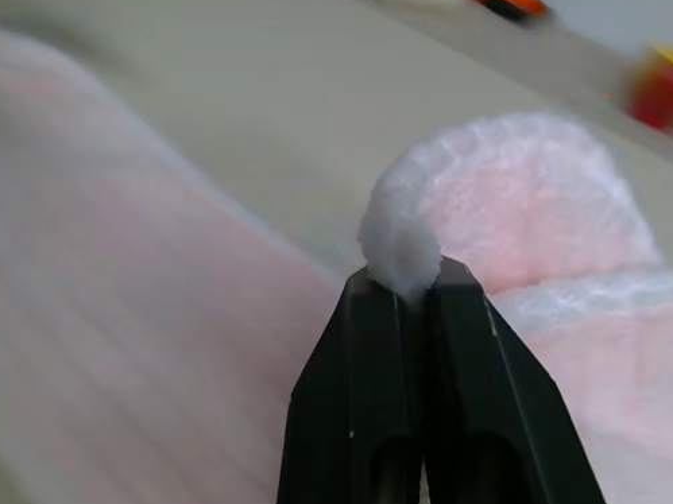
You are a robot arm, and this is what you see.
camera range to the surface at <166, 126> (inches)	10
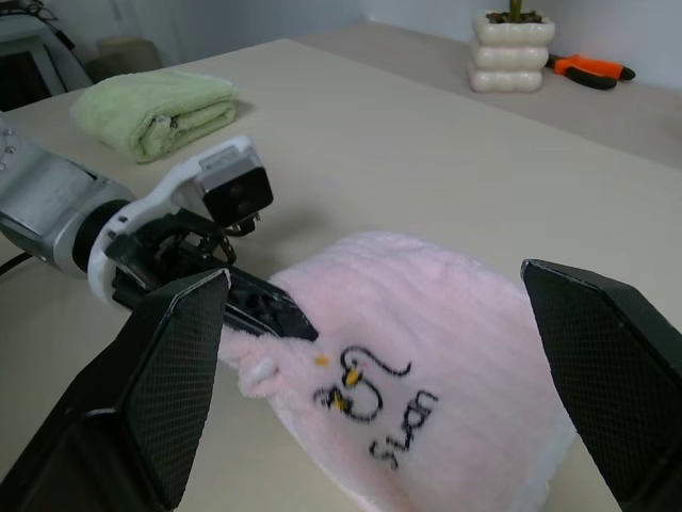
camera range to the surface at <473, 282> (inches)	9
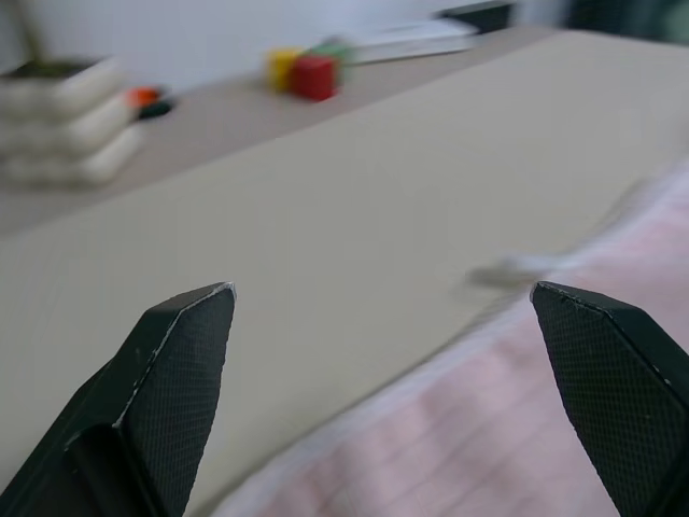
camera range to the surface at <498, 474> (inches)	6
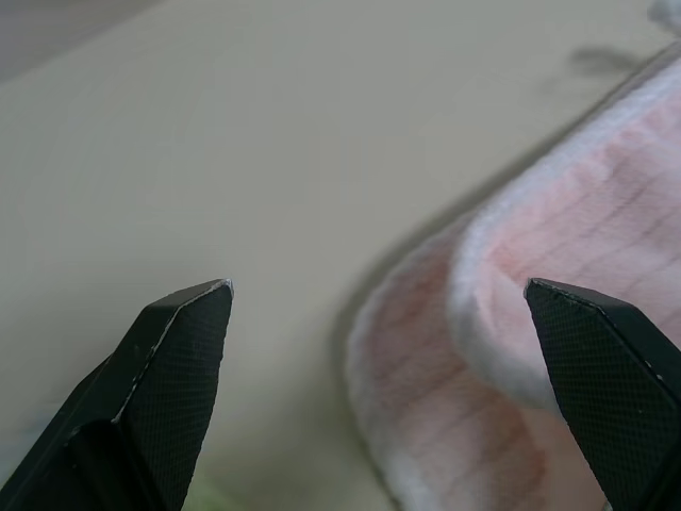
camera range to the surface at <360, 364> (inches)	6
